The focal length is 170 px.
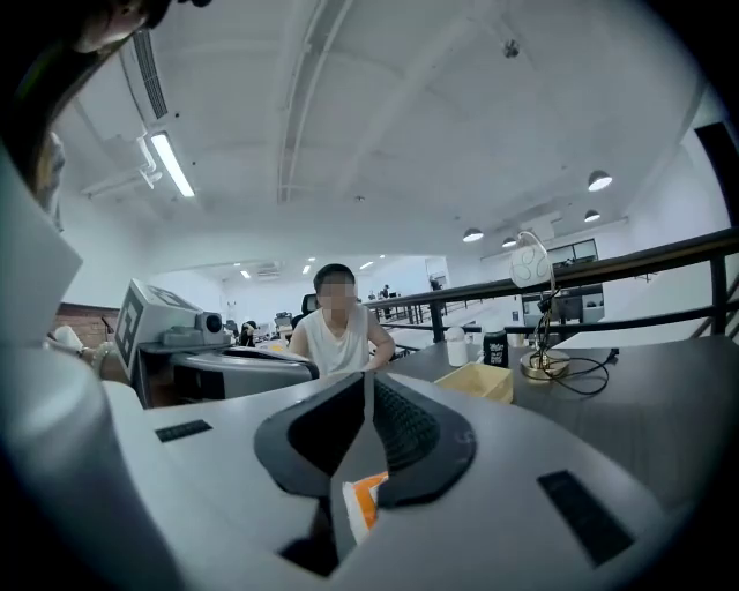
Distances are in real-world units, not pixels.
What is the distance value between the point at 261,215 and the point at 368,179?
7.378ft

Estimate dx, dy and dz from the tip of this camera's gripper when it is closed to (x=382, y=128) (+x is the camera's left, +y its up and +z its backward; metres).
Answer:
(-0.186, 2.482, -1.947)

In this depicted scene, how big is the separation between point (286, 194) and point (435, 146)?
2.92 metres

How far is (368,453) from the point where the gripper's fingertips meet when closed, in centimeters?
28.5

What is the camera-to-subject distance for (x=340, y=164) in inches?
104.17

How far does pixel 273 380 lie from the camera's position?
8.9 centimetres

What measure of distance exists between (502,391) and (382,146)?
11.032 ft

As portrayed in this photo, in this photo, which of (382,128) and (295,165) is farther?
(295,165)

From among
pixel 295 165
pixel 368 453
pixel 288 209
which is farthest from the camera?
pixel 288 209

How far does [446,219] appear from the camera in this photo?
4.61 metres

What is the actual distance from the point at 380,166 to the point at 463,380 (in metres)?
3.54

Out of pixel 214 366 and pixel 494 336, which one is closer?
pixel 214 366

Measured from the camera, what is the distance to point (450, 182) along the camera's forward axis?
336.8cm

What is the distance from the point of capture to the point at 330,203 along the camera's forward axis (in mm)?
3444

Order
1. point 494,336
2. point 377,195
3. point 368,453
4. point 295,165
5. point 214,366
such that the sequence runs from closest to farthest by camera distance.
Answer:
point 214,366 < point 368,453 < point 494,336 < point 295,165 < point 377,195

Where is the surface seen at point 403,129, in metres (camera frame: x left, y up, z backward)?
(-0.507, 2.496, -2.113)

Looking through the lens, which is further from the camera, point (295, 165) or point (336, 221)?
point (336, 221)

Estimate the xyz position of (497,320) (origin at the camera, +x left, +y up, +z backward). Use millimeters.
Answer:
(-394, -91, -474)

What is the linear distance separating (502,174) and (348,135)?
3.45 meters

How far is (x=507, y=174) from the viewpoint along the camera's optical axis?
2929 mm

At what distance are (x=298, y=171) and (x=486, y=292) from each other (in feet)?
10.90

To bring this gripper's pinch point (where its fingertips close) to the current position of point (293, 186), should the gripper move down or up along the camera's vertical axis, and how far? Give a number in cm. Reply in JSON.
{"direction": "up", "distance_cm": 201.0}

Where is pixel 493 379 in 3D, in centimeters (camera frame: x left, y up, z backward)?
(-28.5, -20.4, -33.2)

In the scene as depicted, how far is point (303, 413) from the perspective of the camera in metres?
0.06

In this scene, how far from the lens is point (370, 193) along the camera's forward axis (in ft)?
11.67

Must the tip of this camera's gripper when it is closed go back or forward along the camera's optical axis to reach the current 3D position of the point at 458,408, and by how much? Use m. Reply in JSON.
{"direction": "back", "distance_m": 0.047}

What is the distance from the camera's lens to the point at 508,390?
0.928ft
